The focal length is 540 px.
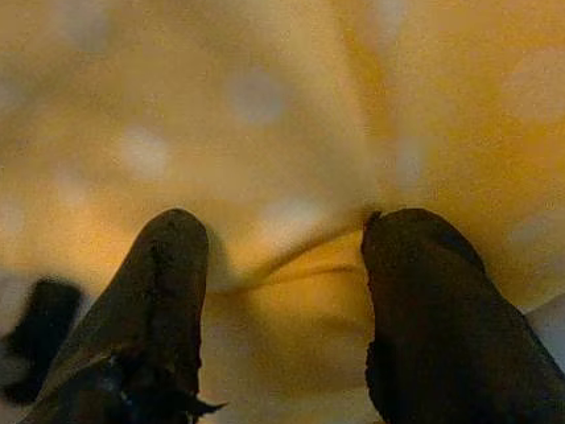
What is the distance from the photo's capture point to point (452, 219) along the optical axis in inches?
3.72

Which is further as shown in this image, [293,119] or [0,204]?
[0,204]

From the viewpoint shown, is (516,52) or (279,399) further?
(279,399)

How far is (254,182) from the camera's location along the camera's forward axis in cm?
10.1

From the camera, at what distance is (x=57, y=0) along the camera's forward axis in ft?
0.296

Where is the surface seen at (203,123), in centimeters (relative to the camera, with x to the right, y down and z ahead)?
(-1.5, -1.6, 9.7)

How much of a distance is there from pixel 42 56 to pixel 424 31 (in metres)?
0.069

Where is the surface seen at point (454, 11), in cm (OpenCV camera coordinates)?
(2.5, -2.9, 7.8)

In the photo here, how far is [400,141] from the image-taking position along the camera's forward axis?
91mm

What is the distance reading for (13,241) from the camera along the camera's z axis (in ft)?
0.424

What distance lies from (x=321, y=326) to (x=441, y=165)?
0.040 metres

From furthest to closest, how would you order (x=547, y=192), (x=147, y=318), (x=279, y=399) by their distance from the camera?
(x=279, y=399) → (x=547, y=192) → (x=147, y=318)

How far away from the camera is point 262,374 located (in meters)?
0.114

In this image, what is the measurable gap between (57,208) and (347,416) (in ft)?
0.256

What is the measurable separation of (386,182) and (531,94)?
2.7 centimetres

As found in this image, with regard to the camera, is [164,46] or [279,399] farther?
[279,399]

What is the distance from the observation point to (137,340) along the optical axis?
0.212 feet

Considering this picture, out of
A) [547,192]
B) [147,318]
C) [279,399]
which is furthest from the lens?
[279,399]

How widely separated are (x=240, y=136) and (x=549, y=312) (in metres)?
0.065

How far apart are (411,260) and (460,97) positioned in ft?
0.089

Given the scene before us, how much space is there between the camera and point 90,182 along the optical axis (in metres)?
0.111

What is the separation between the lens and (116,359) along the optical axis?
6.3cm

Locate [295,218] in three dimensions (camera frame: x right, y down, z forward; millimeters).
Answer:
(2, 1, 102)
